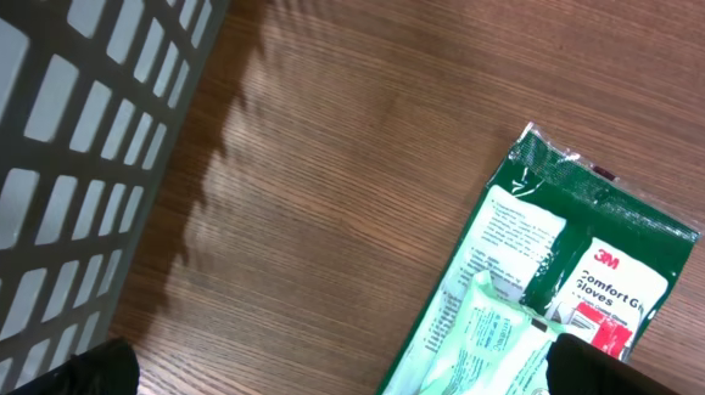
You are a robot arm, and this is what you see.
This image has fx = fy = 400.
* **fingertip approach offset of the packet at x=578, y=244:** 149 millimetres.
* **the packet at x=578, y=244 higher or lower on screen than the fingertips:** Higher.
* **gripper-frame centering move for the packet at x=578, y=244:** 152 millimetres right, 53 millimetres down.
